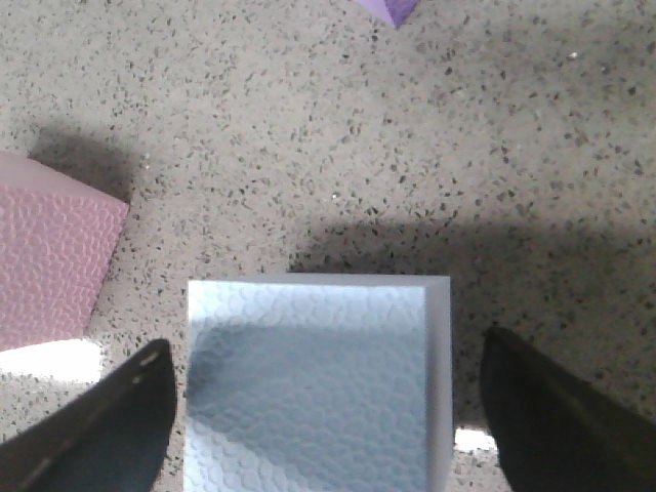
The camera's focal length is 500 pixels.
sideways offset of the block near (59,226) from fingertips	Left: 3.8 inches
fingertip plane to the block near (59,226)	2.7 inches
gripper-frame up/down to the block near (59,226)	Up: 0.4 inches
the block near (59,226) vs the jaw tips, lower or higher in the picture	Higher
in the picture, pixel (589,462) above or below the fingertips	Below
